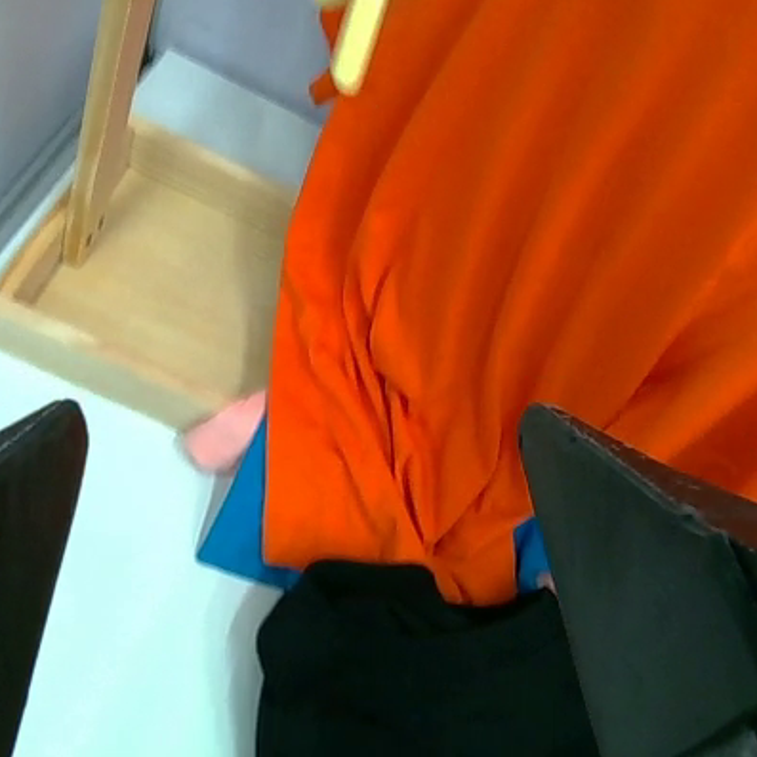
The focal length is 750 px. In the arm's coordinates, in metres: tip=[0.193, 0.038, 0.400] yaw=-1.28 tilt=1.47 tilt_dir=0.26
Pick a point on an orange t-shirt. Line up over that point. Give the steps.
Orange t-shirt: at (613, 189)
Going straight down, the gripper lands at: (98, 690)
Offset right in the picture ≈ 0.185 m
Offset up in the picture ≈ 0.198 m
Picture right, in the arm's axes = (cos(yaw), sin(yaw)) = (cos(-1.28), sin(-1.28)) = (0.287, -0.958)
Picture up, in the arm's axes = (-sin(yaw), cos(yaw)) = (0.958, 0.287)
Move = offset right × picture right + offset up × picture up = 0.185 × (0.287, -0.958) + 0.198 × (0.958, 0.287) = (0.243, -0.120) m
Target = tip + move = (0.193, 0.038) + (0.243, -0.120) = (0.436, -0.082) m
Distance to move = √(0.243² + (-0.120)²) = 0.271 m
Already lined up (within 0.02 m)? 0.271 ≥ 0.02, so no
